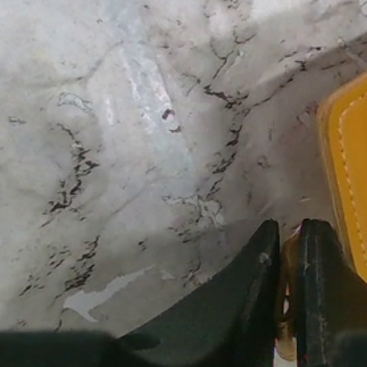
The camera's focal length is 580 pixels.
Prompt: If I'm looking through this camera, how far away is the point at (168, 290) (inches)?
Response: ~5.7 in

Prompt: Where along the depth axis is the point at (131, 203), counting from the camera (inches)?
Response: ~5.3 in

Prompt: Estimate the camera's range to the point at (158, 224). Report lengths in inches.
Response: ~5.5 in

